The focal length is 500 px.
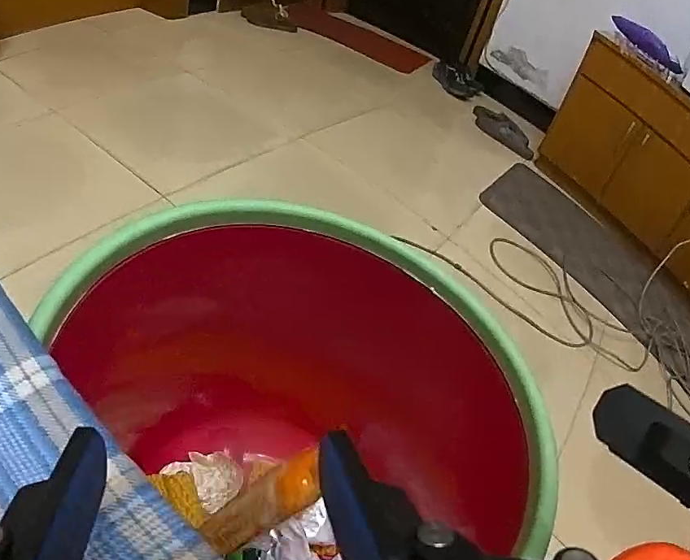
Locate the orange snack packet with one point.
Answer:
[256, 501]

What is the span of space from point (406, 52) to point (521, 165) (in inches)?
37.34

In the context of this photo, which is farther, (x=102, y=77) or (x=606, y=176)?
(x=606, y=176)

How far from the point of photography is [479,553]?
75mm

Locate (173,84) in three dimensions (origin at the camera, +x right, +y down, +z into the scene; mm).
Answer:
(-511, -629, 1436)

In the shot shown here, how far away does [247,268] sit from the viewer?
0.914 feet

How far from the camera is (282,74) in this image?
1691 millimetres

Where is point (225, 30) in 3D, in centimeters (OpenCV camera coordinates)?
(-44.4, -106.0, 188.5)

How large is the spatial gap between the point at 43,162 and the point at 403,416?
1092mm

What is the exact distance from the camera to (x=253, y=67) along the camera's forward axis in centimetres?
167.4

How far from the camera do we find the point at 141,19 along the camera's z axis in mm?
1785

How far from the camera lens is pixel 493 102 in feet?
7.28

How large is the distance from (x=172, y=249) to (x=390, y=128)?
149.0 cm

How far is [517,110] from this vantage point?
2.23 m

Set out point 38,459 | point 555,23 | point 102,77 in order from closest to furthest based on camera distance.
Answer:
1. point 38,459
2. point 102,77
3. point 555,23

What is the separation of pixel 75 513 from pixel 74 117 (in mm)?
1379

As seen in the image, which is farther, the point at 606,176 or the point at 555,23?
the point at 555,23

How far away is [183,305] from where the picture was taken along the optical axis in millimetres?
272
